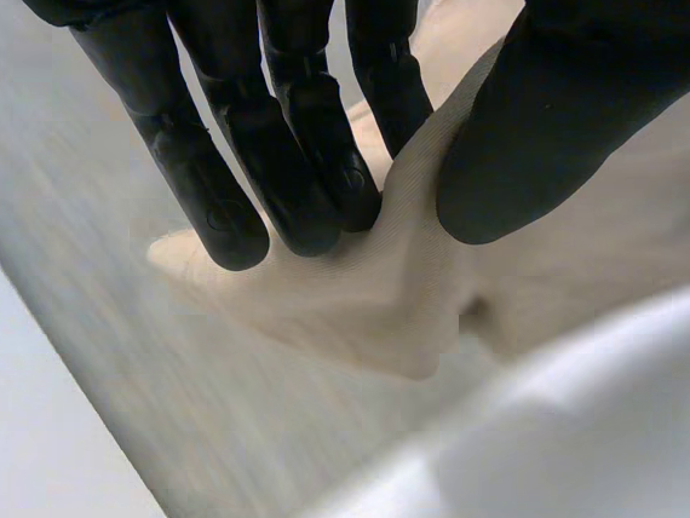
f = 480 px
What's the depth of the spot at (74,153) in this frame (cm)?

Looks like 62.5 centimetres.

please estimate depth for the spot at (414,510)
Measure in cm.

48.2 centimetres or so.

Could you estimate how far the spot at (259,488) is from the camera (cm)?

Around 60.7 centimetres.

Please tell me the depth of the spot at (51,436) as seen from the camera. Measure in cm.

It's roughly 52.3 centimetres from the lens.

Depth of the spot at (289,431) from the viewer (cm)?

Estimated at 60.8 centimetres.

Depth of the spot at (116,437) from the viewer (cm)?

It's roughly 61.1 centimetres from the lens.

Distance of the spot at (568,383) from the lens (cm)?

49.4 centimetres, roughly.

